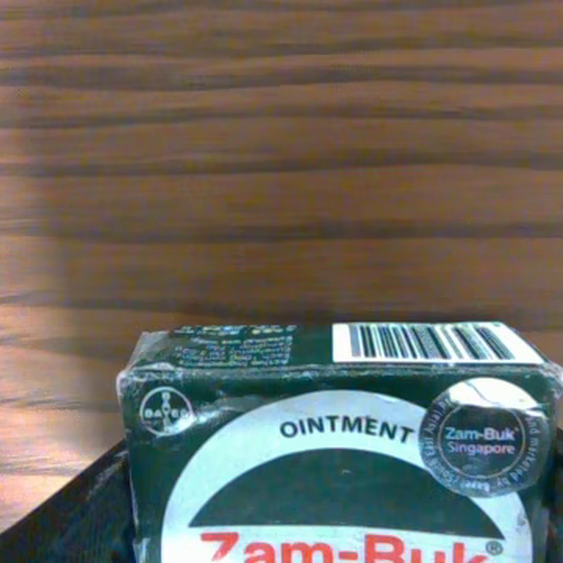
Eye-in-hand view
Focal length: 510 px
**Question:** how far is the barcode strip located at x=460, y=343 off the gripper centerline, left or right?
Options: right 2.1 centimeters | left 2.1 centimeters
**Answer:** right 2.1 centimeters

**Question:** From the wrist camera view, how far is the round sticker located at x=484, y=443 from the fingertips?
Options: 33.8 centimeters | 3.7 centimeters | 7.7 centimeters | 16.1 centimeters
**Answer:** 3.7 centimeters

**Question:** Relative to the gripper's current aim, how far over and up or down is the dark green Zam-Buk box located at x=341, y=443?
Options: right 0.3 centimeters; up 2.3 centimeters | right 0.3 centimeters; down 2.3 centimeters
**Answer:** right 0.3 centimeters; up 2.3 centimeters

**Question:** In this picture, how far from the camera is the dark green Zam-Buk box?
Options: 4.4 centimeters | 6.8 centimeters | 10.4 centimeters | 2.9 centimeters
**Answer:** 6.8 centimeters

